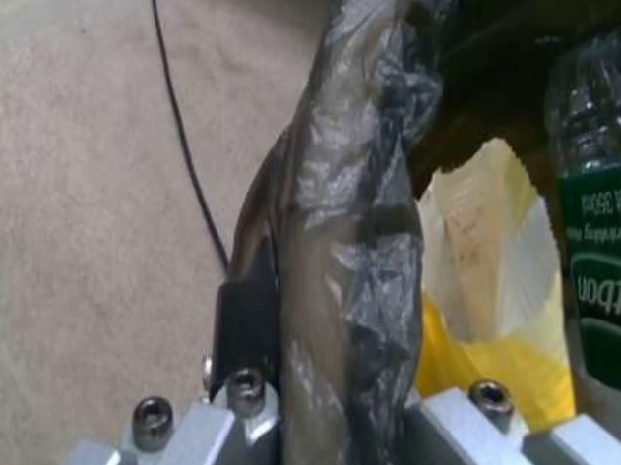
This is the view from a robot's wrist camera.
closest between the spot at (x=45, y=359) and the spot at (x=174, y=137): The spot at (x=45, y=359).
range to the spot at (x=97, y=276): 50 centimetres.
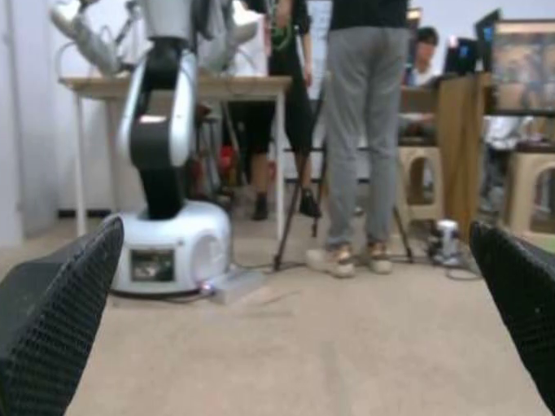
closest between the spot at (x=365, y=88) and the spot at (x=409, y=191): The spot at (x=365, y=88).
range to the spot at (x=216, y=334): 116 centimetres.
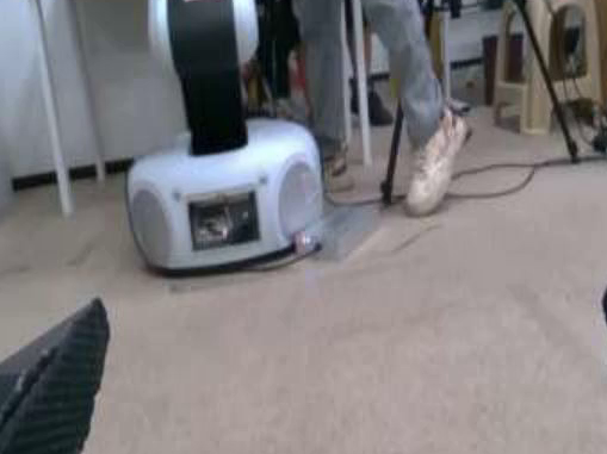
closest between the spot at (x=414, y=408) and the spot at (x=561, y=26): The spot at (x=414, y=408).
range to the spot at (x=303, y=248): 140 centimetres.
